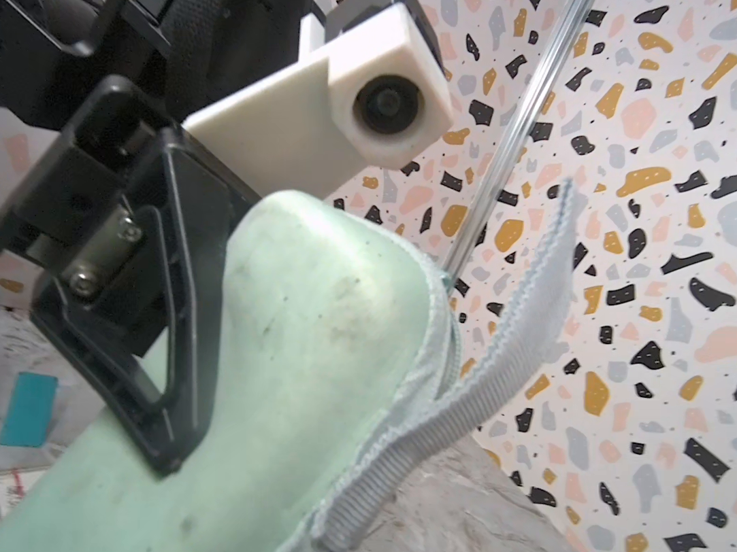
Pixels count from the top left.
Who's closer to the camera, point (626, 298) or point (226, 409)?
That would be point (226, 409).

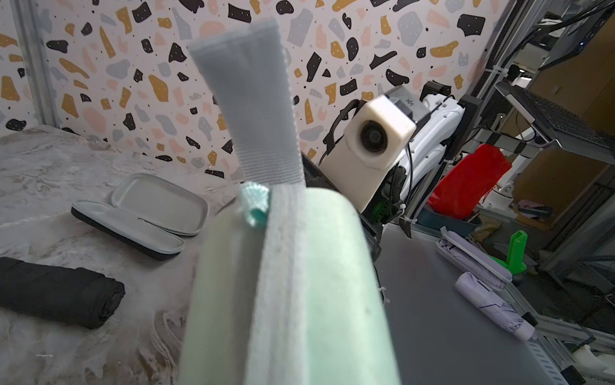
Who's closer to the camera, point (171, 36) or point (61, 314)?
That would be point (61, 314).

